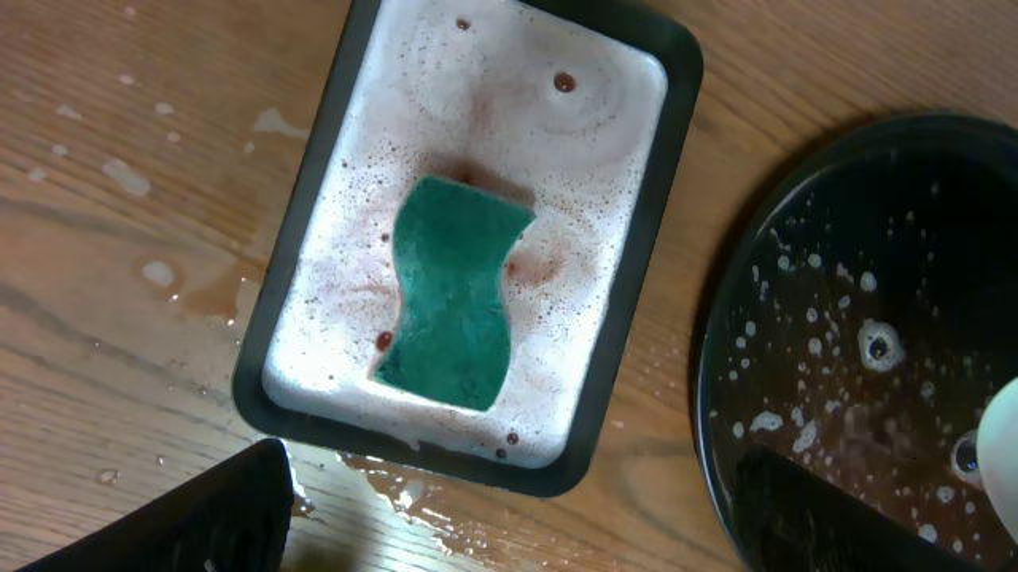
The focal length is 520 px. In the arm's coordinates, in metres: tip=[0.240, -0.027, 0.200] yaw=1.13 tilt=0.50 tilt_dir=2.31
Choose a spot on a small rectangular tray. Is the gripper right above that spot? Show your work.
Small rectangular tray: at (303, 261)
Spot straight below the gripper: (441, 349)
Offset right in the picture ~ -0.074 m
Offset up in the picture ~ 0.046 m
Picture right, in the arm's axes = (cos(yaw), sin(yaw)) = (cos(1.13), sin(1.13)) = (0.427, 0.904)
Picture up, in the arm's axes = (-sin(yaw), cos(yaw)) = (-0.904, 0.427)
Move = offset right * picture right + offset up * picture up = -0.074 * (0.427, 0.904) + 0.046 * (-0.904, 0.427) = (-0.073, -0.047) m
Target = tip + move = (0.240, -0.027) + (-0.073, -0.047) = (0.167, -0.074) m
Distance to move = sqrt((-0.073)**2 + (-0.047)**2) = 0.087 m
Lined up (within 0.02 m)? 0.087 >= 0.02, so no
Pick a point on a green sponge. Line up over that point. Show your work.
Green sponge: at (457, 294)
Spot straight below the gripper: (441, 349)
Offset right in the picture ~ 0.007 m
Offset up in the picture ~ 0.029 m
Picture right, in the arm's axes = (cos(yaw), sin(yaw)) = (cos(1.13), sin(1.13)) = (0.427, 0.904)
Picture up, in the arm's axes = (-sin(yaw), cos(yaw)) = (-0.904, 0.427)
Move = offset right * picture right + offset up * picture up = 0.007 * (0.427, 0.904) + 0.029 * (-0.904, 0.427) = (-0.023, 0.019) m
Target = tip + move = (0.240, -0.027) + (-0.023, 0.019) = (0.217, -0.008) m
Distance to move = sqrt((-0.023)**2 + 0.019**2) = 0.030 m
Lined up to begin with (within 0.02 m)? 0.030 >= 0.02, so no
